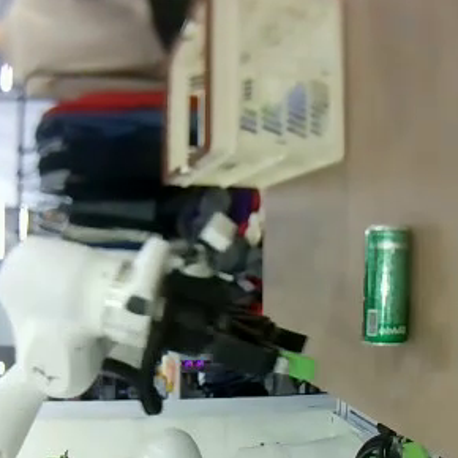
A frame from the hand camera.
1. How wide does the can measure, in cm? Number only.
5.1
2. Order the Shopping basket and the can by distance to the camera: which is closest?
can
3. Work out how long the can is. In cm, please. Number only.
12.7
